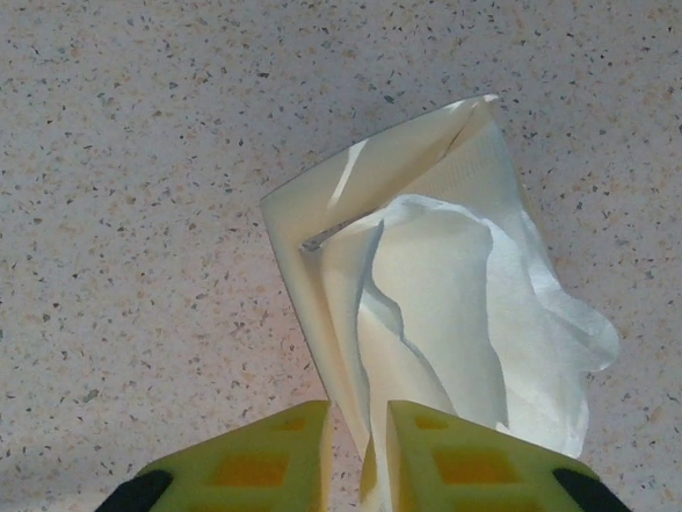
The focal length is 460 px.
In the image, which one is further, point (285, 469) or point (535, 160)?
point (535, 160)

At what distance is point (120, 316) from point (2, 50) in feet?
0.429

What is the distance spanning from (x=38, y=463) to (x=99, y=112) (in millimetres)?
152

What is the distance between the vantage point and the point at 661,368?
0.195 meters

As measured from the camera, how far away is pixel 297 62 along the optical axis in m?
0.205

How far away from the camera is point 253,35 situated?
0.206 meters

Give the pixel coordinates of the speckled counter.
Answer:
[117, 145]

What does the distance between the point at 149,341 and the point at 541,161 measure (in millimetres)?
189

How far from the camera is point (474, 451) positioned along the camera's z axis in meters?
0.071

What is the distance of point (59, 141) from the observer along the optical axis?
0.660 ft

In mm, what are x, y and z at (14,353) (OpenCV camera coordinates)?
(-138, 41, 193)

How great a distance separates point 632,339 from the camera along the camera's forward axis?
7.70 inches

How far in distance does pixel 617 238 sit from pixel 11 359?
0.880 ft

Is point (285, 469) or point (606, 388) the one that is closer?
point (285, 469)

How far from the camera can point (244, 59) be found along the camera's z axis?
20.5 centimetres

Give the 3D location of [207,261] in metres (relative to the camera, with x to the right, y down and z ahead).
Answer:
(-0.058, 0.002, 0.197)

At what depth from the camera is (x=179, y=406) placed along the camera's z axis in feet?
0.630

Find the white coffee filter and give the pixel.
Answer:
(444, 286)
